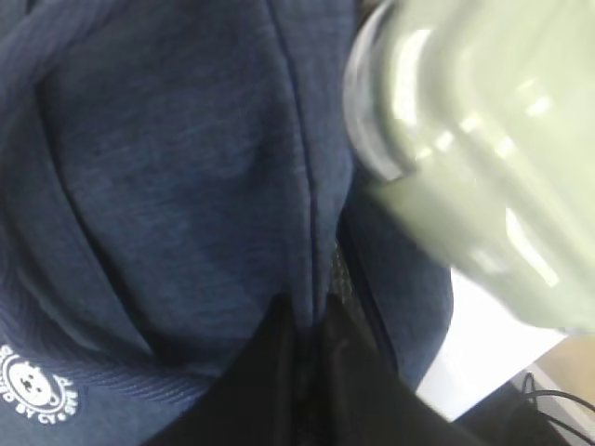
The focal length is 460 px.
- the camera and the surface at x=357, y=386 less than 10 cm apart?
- yes
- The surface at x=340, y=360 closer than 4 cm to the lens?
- no
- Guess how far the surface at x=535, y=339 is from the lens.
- Its depth is about 36.7 cm.
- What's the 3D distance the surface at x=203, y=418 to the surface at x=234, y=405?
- Close to 0.6 cm.
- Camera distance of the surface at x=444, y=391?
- 34.9 cm, roughly.
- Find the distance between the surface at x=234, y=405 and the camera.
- It's about 7.1 cm away.
